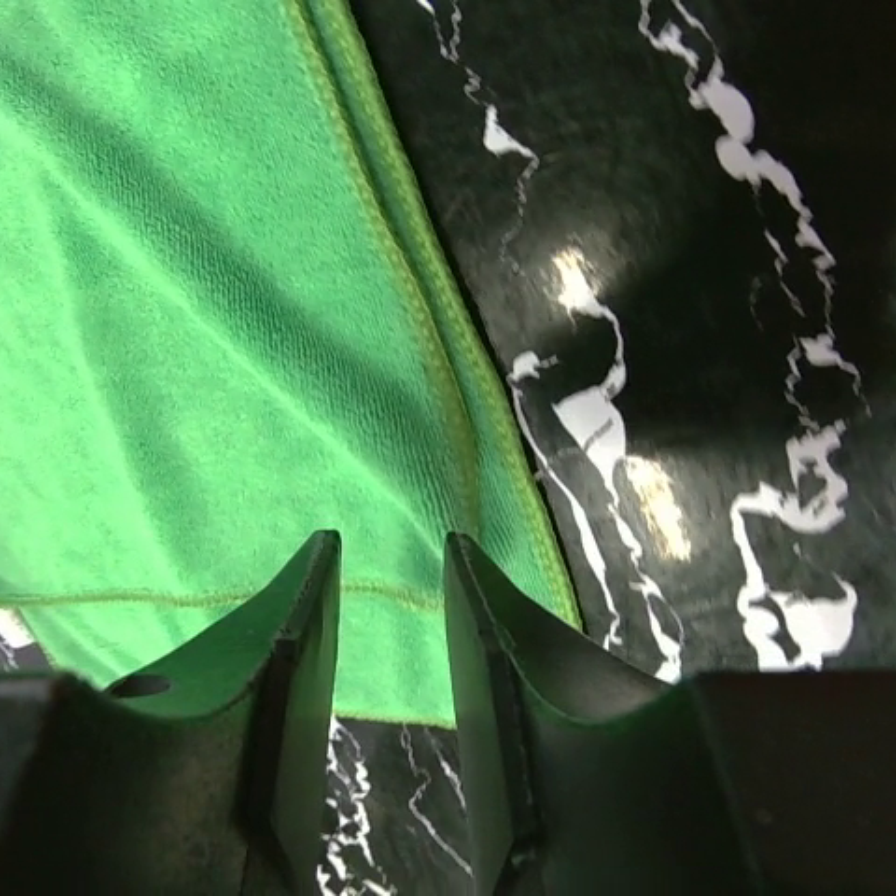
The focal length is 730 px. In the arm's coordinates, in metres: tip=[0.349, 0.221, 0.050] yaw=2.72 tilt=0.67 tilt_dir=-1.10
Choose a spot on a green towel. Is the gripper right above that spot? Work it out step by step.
Green towel: pixel (120, 266)
Spot straight below the gripper: (463, 485)
Offset right in the image: about -0.105 m
Offset up in the image: about 0.042 m
Image right, in the arm's axes = (cos(yaw), sin(yaw)) = (cos(2.72), sin(2.72)) = (-0.912, 0.409)
Image up, in the arm's axes = (-sin(yaw), cos(yaw)) = (-0.409, -0.912)
Move = offset right * image right + offset up * image up = -0.105 * (-0.912, 0.409) + 0.042 * (-0.409, -0.912) = (0.079, -0.081) m
Target = tip + move = (0.349, 0.221) + (0.079, -0.081) = (0.428, 0.140) m
Distance to move = sqrt(0.079^2 + (-0.081)^2) = 0.113 m
Lined up (within 0.02 m)? 0.113 >= 0.02, so no
